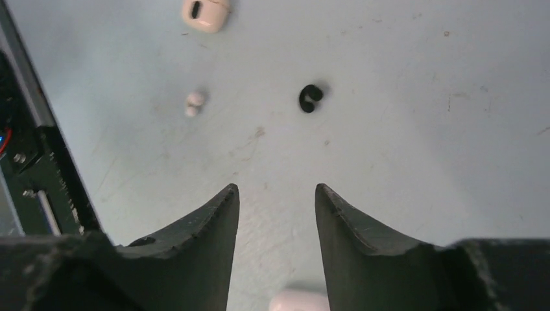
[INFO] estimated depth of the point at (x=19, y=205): 17.2 inches
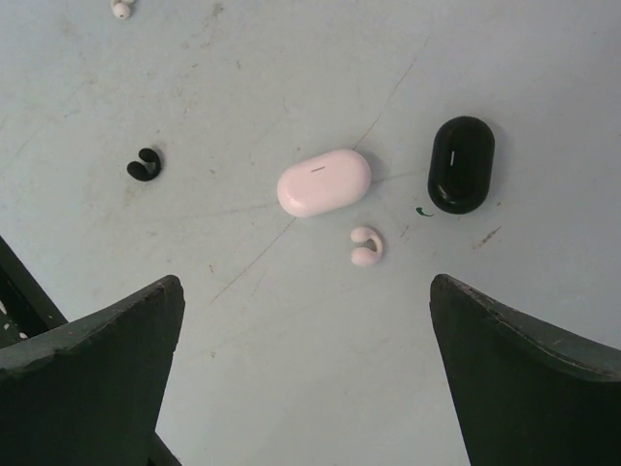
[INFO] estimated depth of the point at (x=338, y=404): 11.3 inches
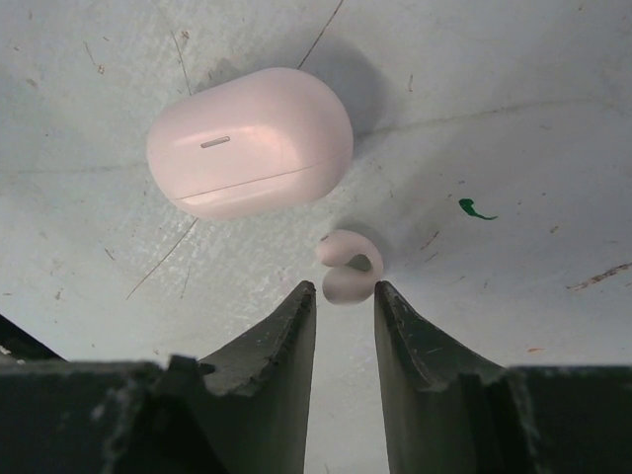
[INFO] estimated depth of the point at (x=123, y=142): 6.4 inches
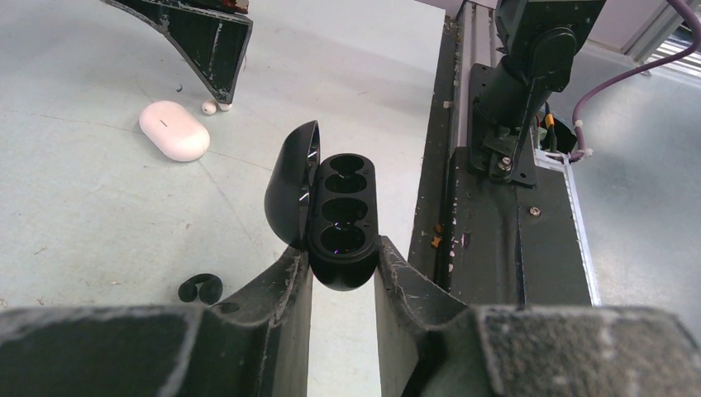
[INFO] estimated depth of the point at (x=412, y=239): 12.3 inches
